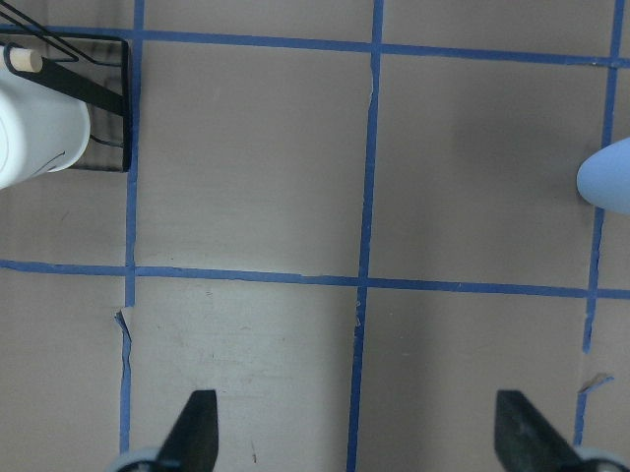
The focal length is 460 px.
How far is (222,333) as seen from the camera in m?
0.479

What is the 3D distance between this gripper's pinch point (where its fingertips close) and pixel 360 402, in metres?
0.347

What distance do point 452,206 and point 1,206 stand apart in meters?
0.465

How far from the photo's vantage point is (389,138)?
46.8 centimetres

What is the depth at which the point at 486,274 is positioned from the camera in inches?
18.80

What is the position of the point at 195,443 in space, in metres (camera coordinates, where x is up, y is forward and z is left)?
(-0.055, 0.122, 0.033)

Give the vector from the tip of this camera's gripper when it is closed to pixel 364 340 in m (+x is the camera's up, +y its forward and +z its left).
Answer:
(-0.051, 0.321, -0.037)

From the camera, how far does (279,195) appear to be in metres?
0.471

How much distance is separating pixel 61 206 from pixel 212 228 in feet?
0.513

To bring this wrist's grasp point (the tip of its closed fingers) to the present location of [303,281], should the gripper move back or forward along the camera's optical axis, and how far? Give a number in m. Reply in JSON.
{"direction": "forward", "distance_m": 0.316}

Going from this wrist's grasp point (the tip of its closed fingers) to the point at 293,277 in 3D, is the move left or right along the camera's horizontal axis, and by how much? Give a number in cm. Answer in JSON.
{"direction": "left", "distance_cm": 3.7}

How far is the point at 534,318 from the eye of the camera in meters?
0.481

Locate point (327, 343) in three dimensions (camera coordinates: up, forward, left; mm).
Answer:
(-112, 481, -10)

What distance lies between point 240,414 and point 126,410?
0.121m

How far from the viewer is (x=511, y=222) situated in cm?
47.4

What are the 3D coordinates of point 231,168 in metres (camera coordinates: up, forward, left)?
(0.071, 0.469, 0.088)

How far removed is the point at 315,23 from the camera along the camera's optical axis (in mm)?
460

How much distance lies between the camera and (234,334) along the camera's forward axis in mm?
479

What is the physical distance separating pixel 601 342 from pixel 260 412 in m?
0.370

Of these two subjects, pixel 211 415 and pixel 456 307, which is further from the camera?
pixel 456 307

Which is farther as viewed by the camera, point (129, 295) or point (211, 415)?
point (129, 295)

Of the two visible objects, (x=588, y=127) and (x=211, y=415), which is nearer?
(x=211, y=415)

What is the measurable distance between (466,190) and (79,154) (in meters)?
0.369

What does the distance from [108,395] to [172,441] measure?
42.7cm

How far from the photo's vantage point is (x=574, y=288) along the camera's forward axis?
479 mm
